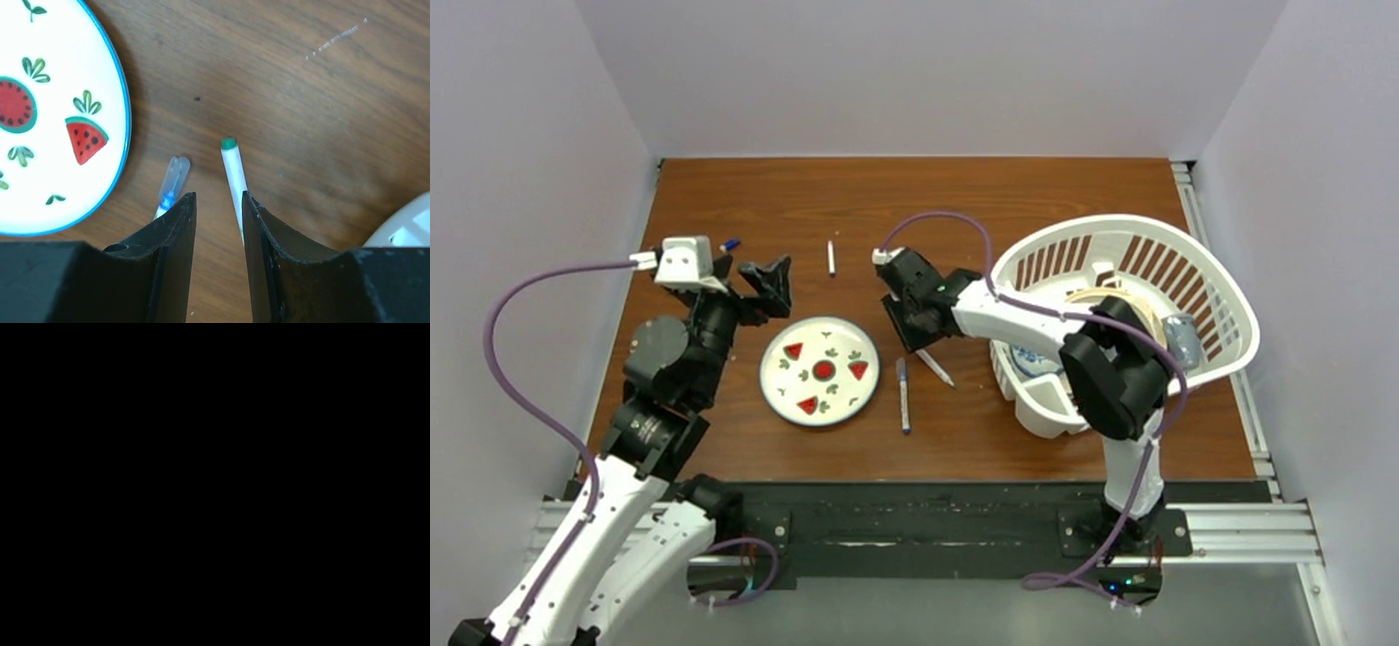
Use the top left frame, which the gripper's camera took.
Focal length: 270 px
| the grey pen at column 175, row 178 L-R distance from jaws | left: 35 millimeters |
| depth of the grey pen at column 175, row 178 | 211 millimeters |
